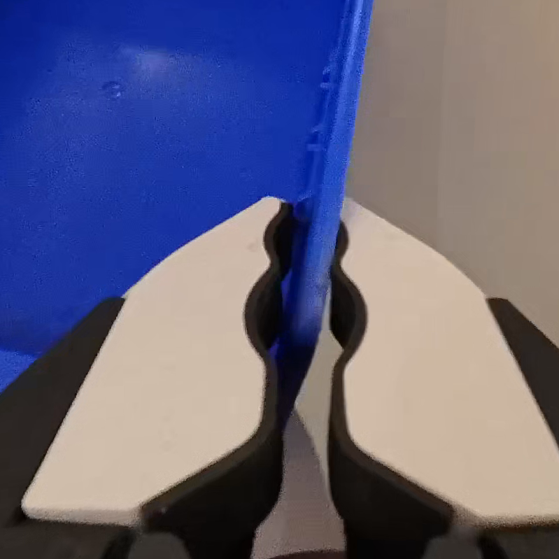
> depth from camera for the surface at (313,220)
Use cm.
Its depth is about 11.7cm.
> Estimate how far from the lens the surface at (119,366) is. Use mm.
Looks like 83mm.
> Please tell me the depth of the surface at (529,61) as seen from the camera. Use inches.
10.9in or so.
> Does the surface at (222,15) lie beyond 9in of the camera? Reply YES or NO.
YES
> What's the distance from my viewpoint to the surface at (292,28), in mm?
278mm.
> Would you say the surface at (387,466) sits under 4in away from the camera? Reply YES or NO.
YES
